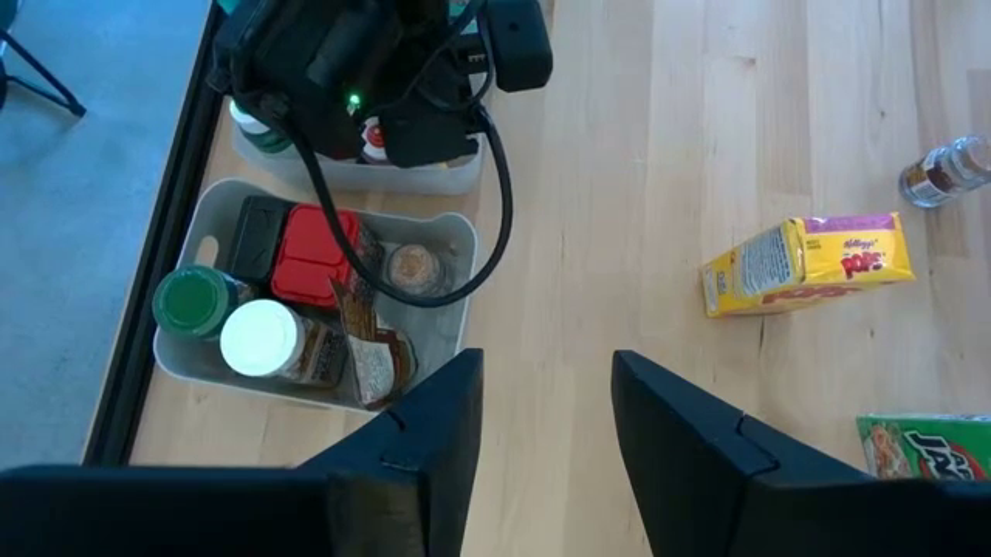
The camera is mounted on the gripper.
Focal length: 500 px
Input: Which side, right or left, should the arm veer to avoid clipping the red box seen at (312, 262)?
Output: right
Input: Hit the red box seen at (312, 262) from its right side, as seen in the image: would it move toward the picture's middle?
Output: no
